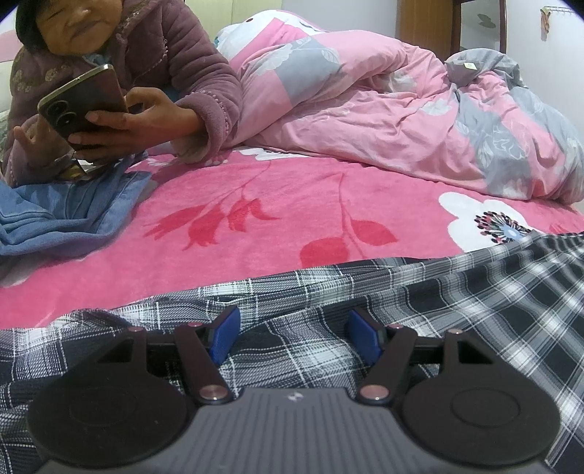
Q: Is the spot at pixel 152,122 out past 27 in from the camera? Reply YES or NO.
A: NO
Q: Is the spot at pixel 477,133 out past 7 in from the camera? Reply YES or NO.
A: YES
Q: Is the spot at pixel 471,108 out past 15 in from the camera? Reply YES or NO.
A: YES
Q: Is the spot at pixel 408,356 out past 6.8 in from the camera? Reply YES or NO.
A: NO
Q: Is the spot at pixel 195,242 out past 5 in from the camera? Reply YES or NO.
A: YES
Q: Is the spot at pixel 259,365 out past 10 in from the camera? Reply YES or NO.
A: NO
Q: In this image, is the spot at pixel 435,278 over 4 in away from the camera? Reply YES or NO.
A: YES
